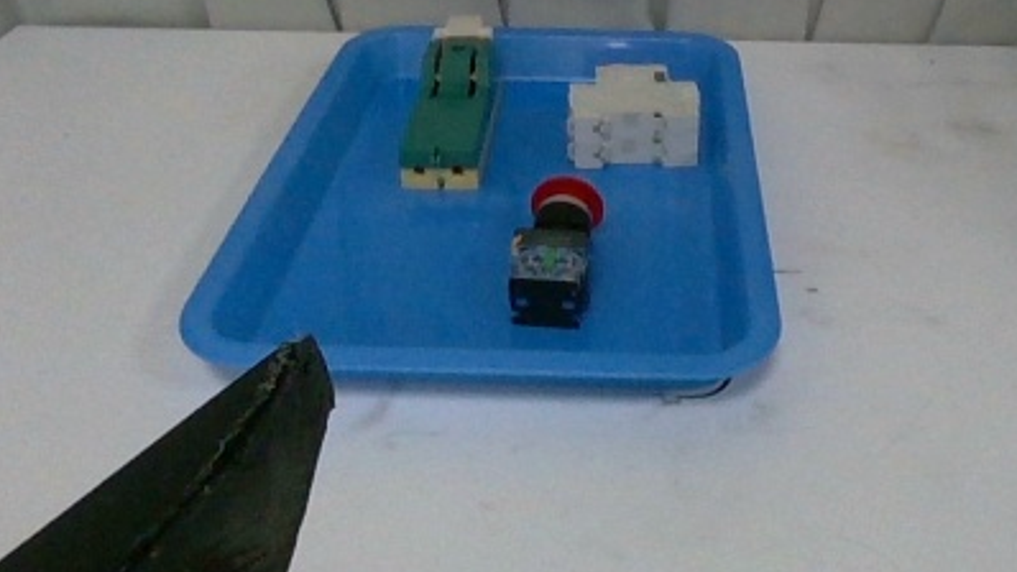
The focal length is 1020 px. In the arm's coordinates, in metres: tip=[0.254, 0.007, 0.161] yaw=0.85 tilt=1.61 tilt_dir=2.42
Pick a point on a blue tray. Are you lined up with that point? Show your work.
Blue tray: at (353, 261)
Going straight down, the gripper lands: below the picture
Gap right in the picture ~ -0.145 m
Gap up in the picture ~ 0.353 m
Picture right, in the arm's axes = (cos(yaw), sin(yaw)) = (cos(0.85), sin(0.85)) = (0.660, 0.751)
Picture up, in the arm's axes = (-sin(yaw), cos(yaw)) = (-0.751, 0.660)
Move = gap right * picture right + gap up * picture up = -0.145 * (0.660, 0.751) + 0.353 * (-0.751, 0.660) = (-0.361, 0.124) m
Goal = tip + move = (0.254, 0.007) + (-0.361, 0.124) = (-0.107, 0.131) m
Distance to move = sqrt((-0.361)**2 + 0.124**2) = 0.382 m
Lined up (within 0.02 m)? 0.382 >= 0.02, so no
